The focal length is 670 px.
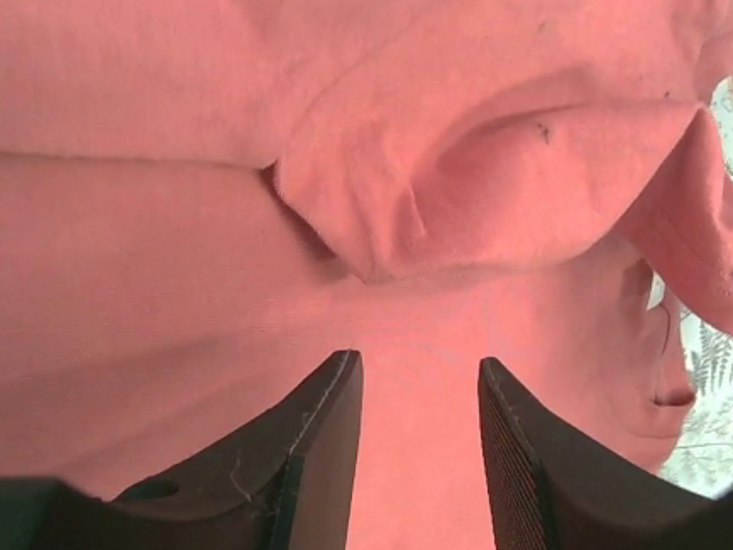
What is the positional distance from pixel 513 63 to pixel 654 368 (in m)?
0.20

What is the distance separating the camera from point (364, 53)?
16.7 centimetres

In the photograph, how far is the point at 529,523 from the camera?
0.07m

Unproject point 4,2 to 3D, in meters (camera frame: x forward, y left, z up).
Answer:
(0.121, 0.063, 0.047)

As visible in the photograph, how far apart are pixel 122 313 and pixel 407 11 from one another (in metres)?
0.10

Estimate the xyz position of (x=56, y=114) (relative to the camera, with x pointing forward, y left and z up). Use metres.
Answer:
(0.130, 0.058, 0.030)

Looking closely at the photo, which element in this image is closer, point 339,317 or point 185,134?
point 185,134

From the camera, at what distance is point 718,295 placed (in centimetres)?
21.0

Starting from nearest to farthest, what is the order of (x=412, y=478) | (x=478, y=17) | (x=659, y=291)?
(x=478, y=17), (x=412, y=478), (x=659, y=291)

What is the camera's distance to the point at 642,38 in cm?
24.8

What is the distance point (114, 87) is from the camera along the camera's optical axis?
13.5cm

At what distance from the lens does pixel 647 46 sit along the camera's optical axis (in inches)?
9.93

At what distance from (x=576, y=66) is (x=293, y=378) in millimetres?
143

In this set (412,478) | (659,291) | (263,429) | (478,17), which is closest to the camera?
(263,429)

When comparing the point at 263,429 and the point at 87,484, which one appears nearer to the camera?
the point at 263,429

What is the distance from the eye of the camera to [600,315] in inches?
11.33

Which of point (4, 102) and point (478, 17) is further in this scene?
point (478, 17)

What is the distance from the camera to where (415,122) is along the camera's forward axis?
0.604ft

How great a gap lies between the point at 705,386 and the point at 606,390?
12.7cm

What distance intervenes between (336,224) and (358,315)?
1.36 inches

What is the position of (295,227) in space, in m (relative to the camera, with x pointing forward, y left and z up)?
(0.173, 0.018, 0.012)

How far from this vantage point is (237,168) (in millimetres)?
160

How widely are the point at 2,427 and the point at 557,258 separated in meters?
0.15
